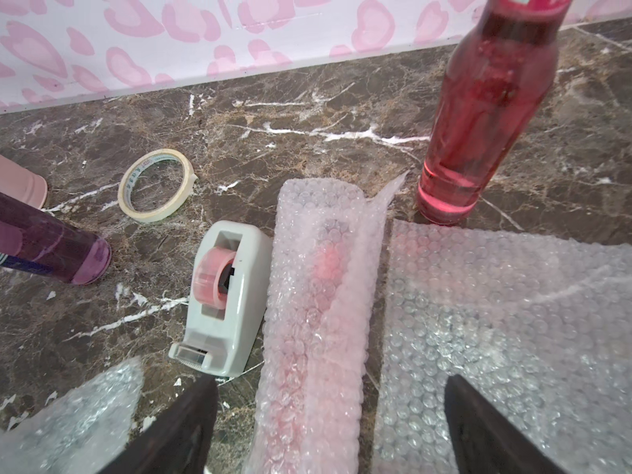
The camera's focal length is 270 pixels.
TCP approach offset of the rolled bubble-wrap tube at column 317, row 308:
7.8 centimeters
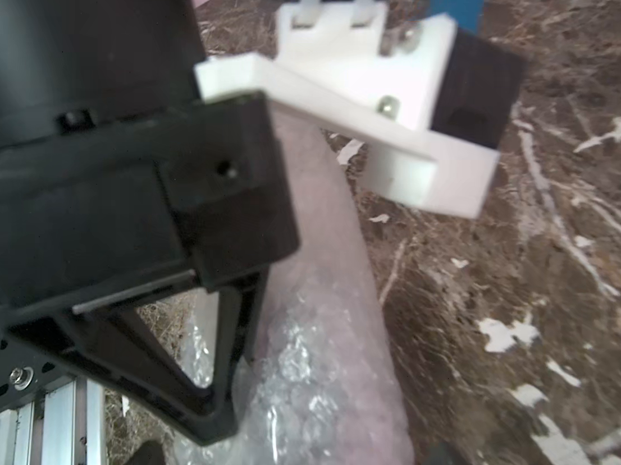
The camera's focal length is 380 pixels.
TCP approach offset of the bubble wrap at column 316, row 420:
1.7 centimeters
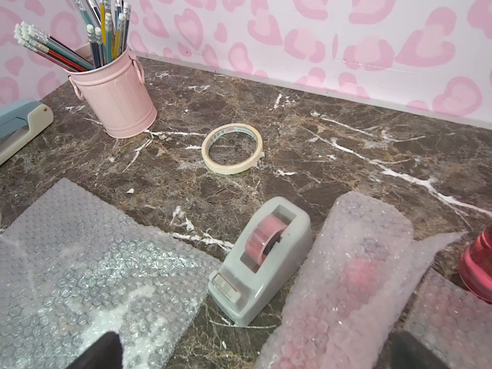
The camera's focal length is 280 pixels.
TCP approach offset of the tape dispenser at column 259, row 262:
14.5 centimeters
